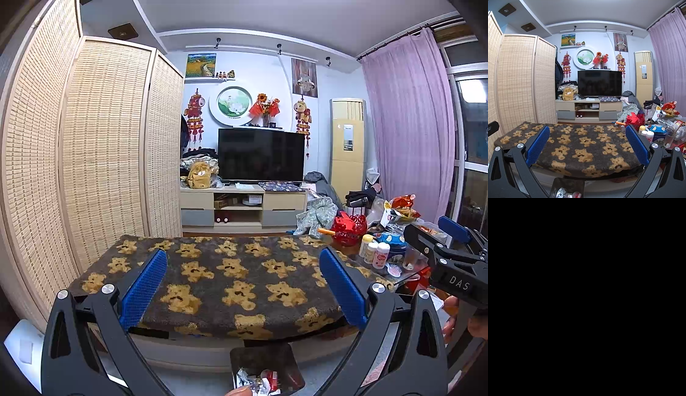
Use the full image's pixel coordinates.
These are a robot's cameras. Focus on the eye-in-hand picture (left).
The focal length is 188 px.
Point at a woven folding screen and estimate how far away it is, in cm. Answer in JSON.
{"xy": [92, 153], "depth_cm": 64.8}
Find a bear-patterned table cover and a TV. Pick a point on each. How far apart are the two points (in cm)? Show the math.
Bear-patterned table cover: pixel (232, 274), depth ≈ 61.7 cm
TV: pixel (261, 154), depth ≈ 223.7 cm
Gap in the image plane ≈ 82.1 cm
Depth gap = 223.7 - 61.7 = 162.0 cm
Straight-line distance = √(gap in the image plane² + depth gap²) = √(82.1² + 162.0²) = 181.6 cm
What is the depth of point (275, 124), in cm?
232.2
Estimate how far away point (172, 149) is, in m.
1.259
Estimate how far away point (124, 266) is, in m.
0.573
